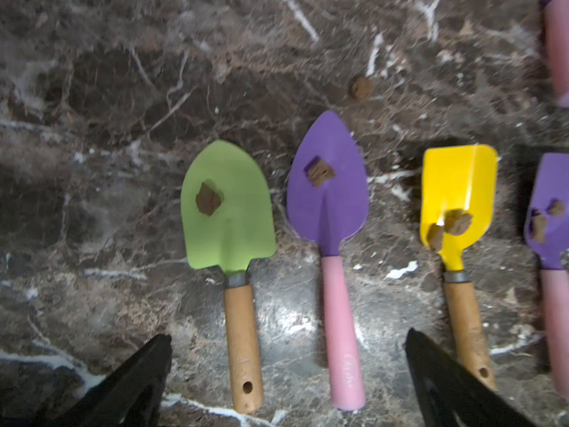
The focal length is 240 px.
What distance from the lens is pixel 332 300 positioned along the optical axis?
0.192 meters

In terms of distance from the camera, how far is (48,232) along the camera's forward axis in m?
0.189

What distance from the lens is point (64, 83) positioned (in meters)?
0.190

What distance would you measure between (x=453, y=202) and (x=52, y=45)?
0.361 m

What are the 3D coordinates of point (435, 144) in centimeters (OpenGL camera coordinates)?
(14.1, 6.1, -22.2)

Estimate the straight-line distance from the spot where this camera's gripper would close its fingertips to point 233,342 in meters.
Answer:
0.097

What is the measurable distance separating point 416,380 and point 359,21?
0.256m

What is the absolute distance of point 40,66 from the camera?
0.617 ft

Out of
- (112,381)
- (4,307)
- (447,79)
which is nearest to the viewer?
(112,381)

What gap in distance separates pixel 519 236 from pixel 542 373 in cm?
12.4

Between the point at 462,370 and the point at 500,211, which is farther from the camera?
the point at 500,211

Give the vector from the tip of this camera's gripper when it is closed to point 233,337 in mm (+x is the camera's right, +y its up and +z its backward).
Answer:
(-38, -37, -81)

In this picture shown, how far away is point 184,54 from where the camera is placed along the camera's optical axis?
0.654ft

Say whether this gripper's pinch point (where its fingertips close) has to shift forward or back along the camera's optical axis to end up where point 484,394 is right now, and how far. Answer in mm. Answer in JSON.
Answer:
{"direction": "back", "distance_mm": 32}

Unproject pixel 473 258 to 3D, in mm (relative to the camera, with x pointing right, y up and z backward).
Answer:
(178, -39, -225)

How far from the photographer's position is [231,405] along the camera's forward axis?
0.204 m

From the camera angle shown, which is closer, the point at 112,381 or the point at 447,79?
the point at 112,381

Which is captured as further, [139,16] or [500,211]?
[500,211]

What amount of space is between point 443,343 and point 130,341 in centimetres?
27.2

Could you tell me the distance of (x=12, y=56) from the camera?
0.186 meters

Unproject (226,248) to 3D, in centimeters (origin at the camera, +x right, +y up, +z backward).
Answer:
(-4.8, -2.7, -19.7)

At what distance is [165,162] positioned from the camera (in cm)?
19.8

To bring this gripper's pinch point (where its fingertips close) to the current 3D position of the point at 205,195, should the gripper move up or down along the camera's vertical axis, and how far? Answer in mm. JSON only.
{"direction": "up", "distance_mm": 62}

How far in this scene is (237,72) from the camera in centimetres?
20.4

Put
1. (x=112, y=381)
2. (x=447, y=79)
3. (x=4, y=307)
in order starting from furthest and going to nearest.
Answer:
1. (x=447, y=79)
2. (x=4, y=307)
3. (x=112, y=381)

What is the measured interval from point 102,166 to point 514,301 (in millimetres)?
385

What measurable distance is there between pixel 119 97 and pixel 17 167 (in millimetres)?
92
